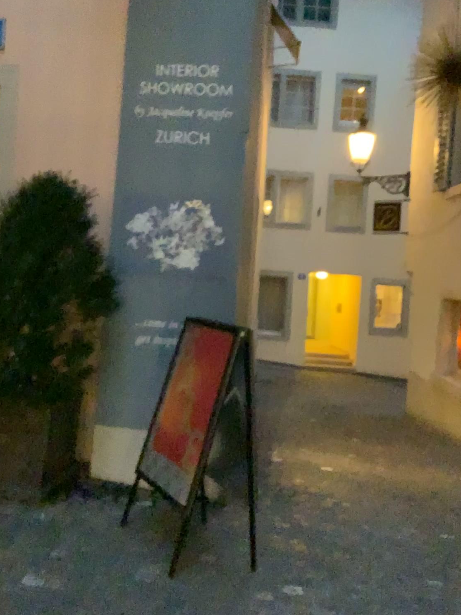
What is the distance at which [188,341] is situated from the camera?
3.47 metres

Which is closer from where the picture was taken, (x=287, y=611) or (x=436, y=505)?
(x=287, y=611)

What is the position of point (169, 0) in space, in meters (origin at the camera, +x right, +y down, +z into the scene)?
(-0.39, -1.97, 4.14)

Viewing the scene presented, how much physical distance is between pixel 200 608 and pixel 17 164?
2.99 metres

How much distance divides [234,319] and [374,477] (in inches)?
73.5

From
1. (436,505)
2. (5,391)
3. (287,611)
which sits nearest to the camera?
(287,611)

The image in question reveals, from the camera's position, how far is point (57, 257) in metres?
3.66

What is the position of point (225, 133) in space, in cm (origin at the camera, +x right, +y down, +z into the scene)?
(-3, -109, 411)

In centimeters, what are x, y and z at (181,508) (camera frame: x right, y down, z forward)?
(-23, 94, 316)

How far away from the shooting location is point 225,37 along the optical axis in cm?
411

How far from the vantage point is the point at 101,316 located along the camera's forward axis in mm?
3939

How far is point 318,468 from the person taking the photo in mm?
5079

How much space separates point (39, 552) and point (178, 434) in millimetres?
802

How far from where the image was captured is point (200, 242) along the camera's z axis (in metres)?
4.15

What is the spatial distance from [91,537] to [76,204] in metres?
1.76

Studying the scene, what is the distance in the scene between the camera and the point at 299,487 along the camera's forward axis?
4672mm

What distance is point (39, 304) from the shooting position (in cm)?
353

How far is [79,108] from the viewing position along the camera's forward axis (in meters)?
4.34

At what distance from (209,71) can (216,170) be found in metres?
0.64

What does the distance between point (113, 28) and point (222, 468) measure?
2.92 metres

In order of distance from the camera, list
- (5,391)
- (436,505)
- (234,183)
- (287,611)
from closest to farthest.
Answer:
(287,611), (5,391), (234,183), (436,505)

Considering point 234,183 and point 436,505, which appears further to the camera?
point 436,505
